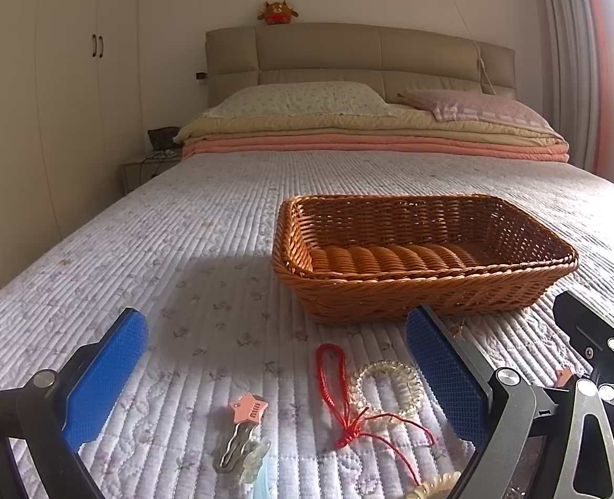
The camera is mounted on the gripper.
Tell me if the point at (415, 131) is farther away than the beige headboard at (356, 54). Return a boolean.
False
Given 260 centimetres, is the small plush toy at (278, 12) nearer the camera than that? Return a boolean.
True
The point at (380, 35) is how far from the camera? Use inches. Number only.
56.7
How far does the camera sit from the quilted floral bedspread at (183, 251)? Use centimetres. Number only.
38.0
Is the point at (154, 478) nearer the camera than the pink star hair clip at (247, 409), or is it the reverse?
point at (154, 478)
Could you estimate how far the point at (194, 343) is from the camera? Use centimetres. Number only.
23.9
